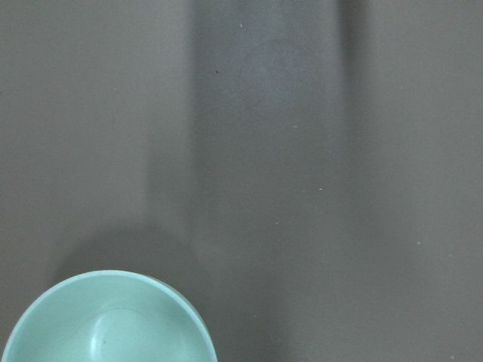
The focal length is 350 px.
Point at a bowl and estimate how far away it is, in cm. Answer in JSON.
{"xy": [106, 316], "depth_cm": 26.0}
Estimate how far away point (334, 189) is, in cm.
27.0
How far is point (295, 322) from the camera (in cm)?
26.1
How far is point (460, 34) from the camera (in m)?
0.279
